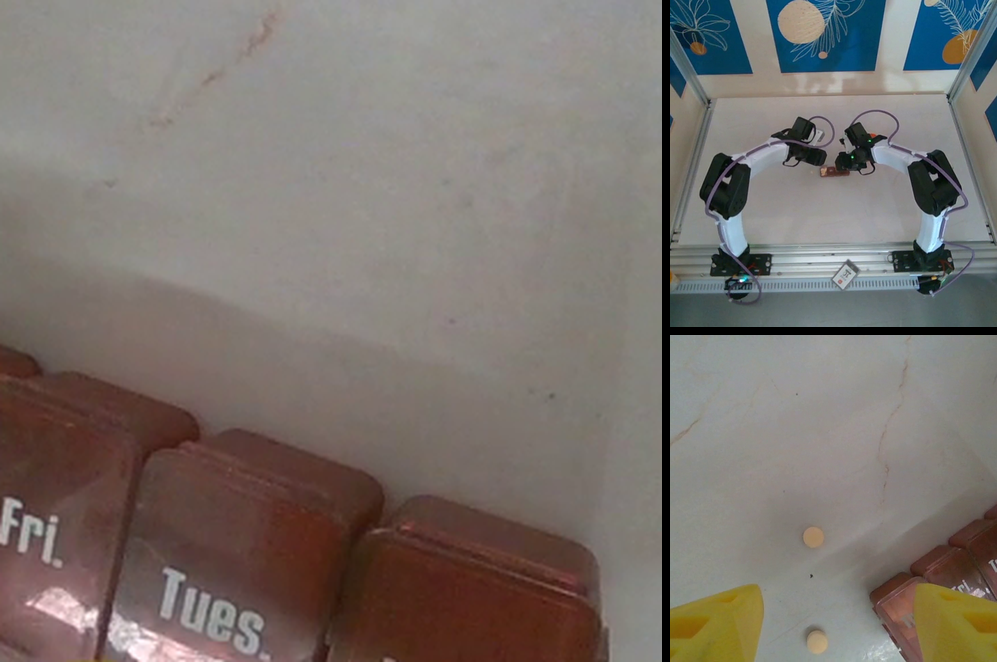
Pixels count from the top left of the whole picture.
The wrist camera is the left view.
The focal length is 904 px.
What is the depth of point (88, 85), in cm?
13.4
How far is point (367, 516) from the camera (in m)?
0.11
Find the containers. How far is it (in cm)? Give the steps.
Position in the image: (186, 558)
Opposite edges: (124, 561), (326, 633)
Size in pixels = √((326 − 124)² + (633 − 561)²) = 214 px
Physical size ≈ 2.7 cm
Depth = focal length × physical size / size in pixels = 904 × 2.7 / 214 = 11.4 cm
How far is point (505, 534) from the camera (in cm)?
10.9
